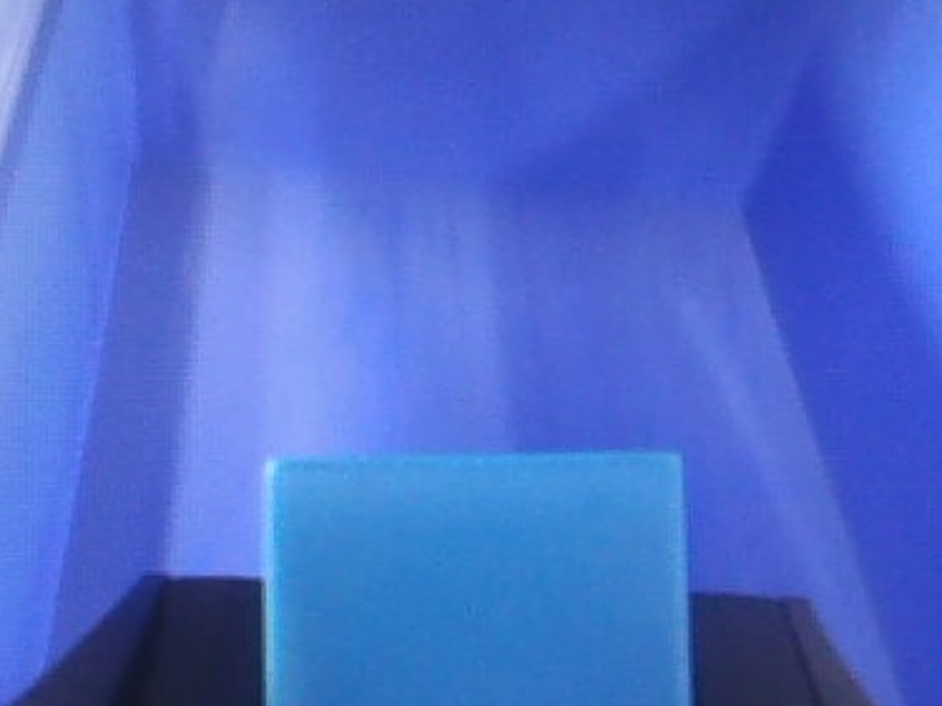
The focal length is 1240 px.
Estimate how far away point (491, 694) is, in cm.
9.7
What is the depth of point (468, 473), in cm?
9.6
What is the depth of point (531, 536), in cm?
9.6
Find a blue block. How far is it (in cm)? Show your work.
Position in the image: (478, 702)
Edges: (266, 677), (690, 666)
Span in the image = sqrt((690 - 266)^2 + (677 - 666)^2) = 424 px
True span: about 3.3 cm
Depth = focal length * true span / span in the image = 1240 * 3.3 / 424 = 9.7 cm
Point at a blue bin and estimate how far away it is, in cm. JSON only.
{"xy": [332, 157], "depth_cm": 59.9}
